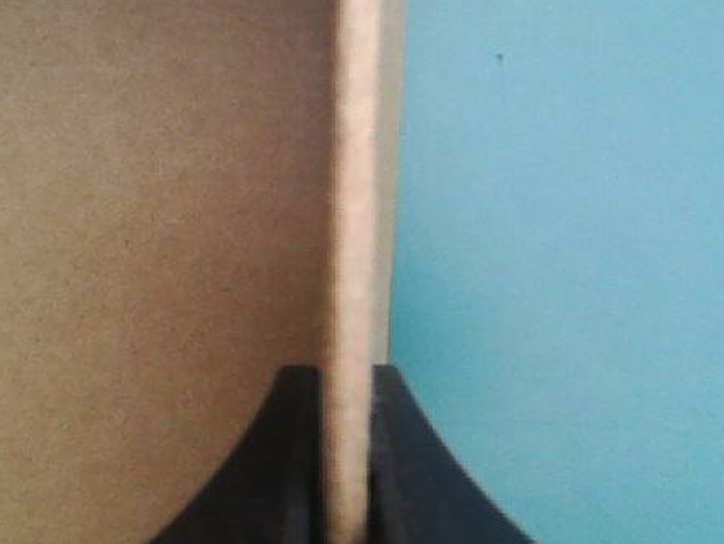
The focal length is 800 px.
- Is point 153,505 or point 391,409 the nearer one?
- Point 391,409.
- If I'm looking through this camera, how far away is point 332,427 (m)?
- 0.096 m.
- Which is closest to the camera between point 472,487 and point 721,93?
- Point 472,487.
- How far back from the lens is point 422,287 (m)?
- 0.232 m.
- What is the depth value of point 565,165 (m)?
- 0.232 m.
